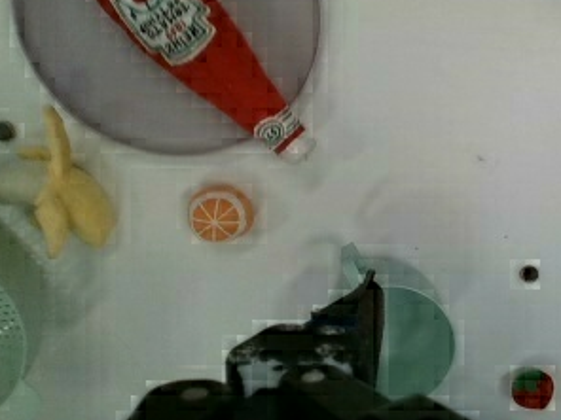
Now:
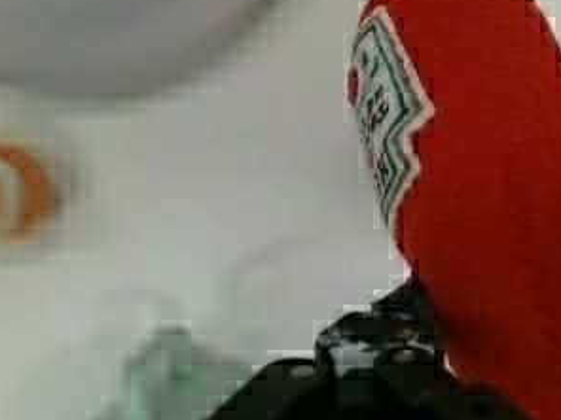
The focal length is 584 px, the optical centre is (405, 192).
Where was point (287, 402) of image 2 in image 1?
on the gripper
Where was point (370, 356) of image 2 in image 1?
on the gripper
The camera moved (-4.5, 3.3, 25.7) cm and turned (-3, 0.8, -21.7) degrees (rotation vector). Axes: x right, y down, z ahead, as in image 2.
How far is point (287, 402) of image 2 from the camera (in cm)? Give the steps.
Match in image 1: it moves with the camera, so can't triangulate
Depth ~ 9.2 cm
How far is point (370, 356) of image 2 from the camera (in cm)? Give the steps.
Match in image 1: it moves with the camera, so can't triangulate
Depth ~ 10.9 cm
